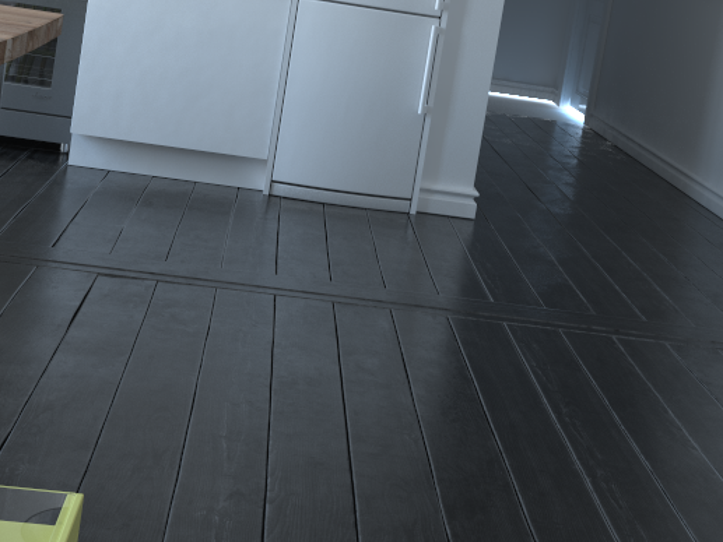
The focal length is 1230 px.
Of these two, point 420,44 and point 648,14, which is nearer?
point 420,44

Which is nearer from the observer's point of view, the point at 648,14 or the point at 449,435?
the point at 449,435

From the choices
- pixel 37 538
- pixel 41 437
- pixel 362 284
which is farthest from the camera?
pixel 37 538

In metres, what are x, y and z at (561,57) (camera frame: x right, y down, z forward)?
(1.62, -1.71, 9.79)

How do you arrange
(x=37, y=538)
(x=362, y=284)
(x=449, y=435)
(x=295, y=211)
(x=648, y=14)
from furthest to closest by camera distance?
(x=37, y=538) > (x=648, y=14) > (x=295, y=211) > (x=362, y=284) > (x=449, y=435)

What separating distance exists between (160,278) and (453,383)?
39.4 inches

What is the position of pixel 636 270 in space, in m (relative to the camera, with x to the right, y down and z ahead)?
(1.05, 0.00, 4.72)

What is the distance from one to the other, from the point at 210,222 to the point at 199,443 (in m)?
1.86

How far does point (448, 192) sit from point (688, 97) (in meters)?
2.23

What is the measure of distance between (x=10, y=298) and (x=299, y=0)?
1.95m

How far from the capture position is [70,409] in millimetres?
2757

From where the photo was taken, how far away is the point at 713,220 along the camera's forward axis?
594cm

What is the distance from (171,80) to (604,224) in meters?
2.00

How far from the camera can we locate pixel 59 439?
103 inches

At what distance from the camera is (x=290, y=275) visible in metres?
3.97

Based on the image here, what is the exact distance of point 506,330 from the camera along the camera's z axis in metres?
3.76

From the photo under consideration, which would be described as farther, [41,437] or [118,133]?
[118,133]

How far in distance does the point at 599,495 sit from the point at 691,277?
2199 mm

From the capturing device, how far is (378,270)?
418cm

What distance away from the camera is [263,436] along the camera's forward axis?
2.77m

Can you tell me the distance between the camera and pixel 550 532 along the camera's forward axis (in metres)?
2.52

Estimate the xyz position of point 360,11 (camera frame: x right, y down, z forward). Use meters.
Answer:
(-0.01, -1.02, 4.82)

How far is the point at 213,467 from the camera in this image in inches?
102
